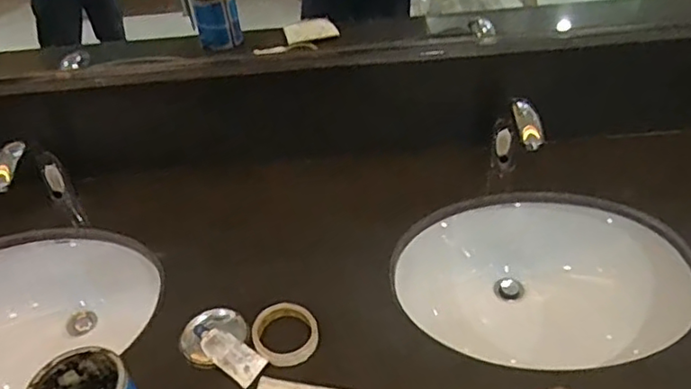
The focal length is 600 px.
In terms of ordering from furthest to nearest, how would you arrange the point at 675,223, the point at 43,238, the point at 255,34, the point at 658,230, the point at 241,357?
1. the point at 255,34
2. the point at 675,223
3. the point at 43,238
4. the point at 658,230
5. the point at 241,357

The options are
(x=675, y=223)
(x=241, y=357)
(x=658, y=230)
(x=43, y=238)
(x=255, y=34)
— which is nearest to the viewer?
(x=241, y=357)

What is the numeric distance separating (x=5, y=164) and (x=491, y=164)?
810mm

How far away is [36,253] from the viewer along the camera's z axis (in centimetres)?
105.4

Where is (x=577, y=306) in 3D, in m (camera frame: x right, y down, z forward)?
(0.395, 0.191, 1.019)

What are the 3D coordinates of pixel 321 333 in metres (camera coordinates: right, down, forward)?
(-0.033, 0.191, 0.824)

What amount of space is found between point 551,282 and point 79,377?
0.781m

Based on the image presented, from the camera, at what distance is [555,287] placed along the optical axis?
3.497 ft

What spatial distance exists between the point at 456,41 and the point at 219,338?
0.670m

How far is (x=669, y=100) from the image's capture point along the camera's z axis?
112.7 centimetres

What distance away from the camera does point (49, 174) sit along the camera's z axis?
104.6cm

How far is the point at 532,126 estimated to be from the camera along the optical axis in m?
0.880

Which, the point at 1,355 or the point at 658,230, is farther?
the point at 1,355

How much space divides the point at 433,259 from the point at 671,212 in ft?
2.012

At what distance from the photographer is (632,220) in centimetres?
98.1

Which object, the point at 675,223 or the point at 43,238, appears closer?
the point at 43,238

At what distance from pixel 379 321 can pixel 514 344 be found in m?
0.311

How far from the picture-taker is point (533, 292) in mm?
1090

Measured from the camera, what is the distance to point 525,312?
41.62 inches

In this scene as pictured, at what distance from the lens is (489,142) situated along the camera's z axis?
3.527ft

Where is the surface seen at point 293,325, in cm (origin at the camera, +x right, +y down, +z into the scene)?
(-7.2, 18.1, 82.8)

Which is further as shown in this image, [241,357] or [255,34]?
[255,34]

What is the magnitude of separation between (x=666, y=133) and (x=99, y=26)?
7.165ft
